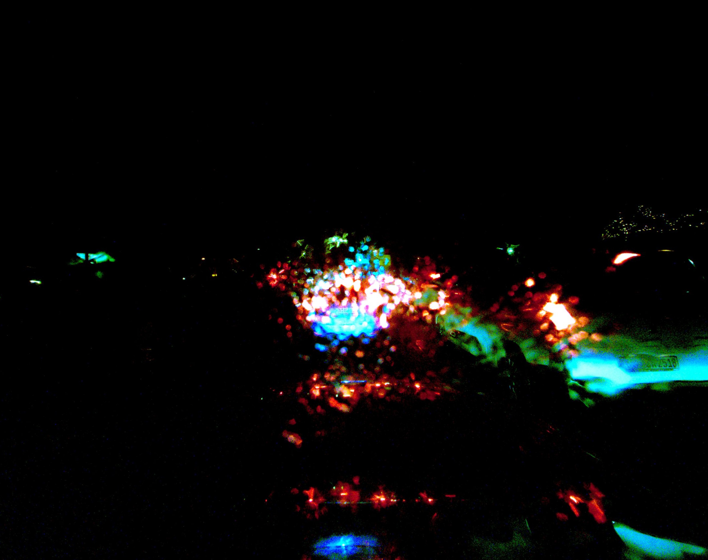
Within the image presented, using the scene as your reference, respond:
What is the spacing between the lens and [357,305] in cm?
580

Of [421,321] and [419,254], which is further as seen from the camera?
[419,254]

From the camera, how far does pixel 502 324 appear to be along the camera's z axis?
11.4ft

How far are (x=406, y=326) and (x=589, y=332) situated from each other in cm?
630

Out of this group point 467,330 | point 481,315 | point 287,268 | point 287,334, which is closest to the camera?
point 481,315

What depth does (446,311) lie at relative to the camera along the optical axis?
577cm

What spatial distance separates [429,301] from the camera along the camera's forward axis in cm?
982

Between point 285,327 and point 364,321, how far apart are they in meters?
3.86

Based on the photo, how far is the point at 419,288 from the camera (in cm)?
994

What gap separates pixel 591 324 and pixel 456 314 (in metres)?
2.53

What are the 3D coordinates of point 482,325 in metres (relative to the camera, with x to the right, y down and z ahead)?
(1.86, 0.70, 3.98)

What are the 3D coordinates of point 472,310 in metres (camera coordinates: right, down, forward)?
(1.87, 0.52, 4.37)

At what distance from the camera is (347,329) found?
222 inches

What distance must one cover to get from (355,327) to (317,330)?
83 centimetres

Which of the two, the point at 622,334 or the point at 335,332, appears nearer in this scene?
the point at 622,334

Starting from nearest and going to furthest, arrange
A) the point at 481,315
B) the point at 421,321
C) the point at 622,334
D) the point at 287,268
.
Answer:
the point at 622,334, the point at 481,315, the point at 421,321, the point at 287,268

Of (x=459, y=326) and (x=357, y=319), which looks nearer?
(x=459, y=326)

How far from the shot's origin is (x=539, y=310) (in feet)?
9.28

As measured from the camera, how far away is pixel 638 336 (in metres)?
2.57

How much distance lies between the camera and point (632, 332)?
257 cm

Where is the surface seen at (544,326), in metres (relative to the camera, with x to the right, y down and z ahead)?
(1.92, 0.50, 2.74)

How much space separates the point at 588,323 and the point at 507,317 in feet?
2.66

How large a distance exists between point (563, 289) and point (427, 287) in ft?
23.6
